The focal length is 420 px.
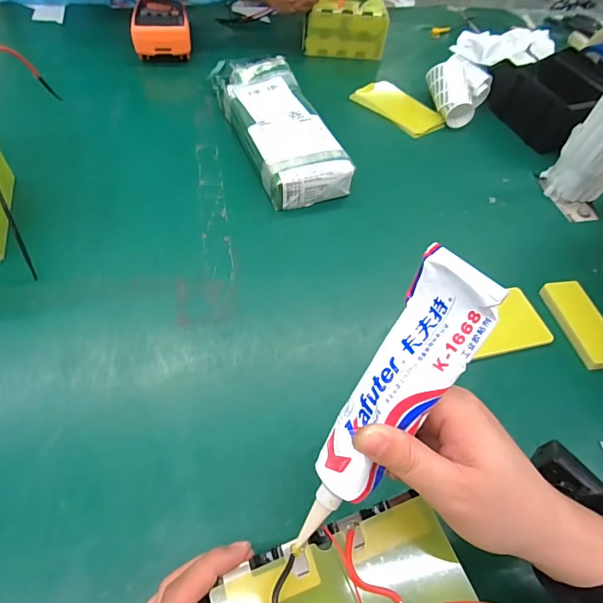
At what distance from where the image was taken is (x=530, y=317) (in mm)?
430

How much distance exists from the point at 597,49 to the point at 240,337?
0.70 metres

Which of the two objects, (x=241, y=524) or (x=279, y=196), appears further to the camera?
(x=279, y=196)

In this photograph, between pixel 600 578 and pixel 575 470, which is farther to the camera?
pixel 575 470

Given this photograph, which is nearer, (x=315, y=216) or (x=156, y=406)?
(x=156, y=406)

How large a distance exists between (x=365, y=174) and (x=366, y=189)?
31 mm

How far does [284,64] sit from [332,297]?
0.39 meters

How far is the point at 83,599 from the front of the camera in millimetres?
274

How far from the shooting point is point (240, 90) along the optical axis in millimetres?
576

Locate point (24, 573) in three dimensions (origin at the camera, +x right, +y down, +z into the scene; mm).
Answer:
(-183, 180, 277)

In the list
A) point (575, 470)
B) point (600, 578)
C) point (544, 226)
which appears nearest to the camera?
point (600, 578)

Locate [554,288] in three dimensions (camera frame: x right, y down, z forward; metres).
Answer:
(0.269, -0.014, 0.446)

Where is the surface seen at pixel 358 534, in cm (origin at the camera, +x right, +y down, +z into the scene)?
(3.3, 13.5, 24.3)

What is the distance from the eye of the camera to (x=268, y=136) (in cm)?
51.8

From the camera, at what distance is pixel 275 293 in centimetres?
43.3

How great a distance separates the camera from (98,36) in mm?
738

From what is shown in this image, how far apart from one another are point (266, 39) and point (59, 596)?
83.5 centimetres

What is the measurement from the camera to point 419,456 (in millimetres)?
202

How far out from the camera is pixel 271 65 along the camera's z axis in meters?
0.60

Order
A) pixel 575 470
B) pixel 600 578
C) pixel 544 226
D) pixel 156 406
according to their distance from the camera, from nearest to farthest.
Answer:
pixel 600 578 < pixel 575 470 < pixel 156 406 < pixel 544 226

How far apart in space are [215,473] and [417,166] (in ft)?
1.53

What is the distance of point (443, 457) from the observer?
21.2 centimetres

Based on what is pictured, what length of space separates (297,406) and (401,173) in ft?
1.19
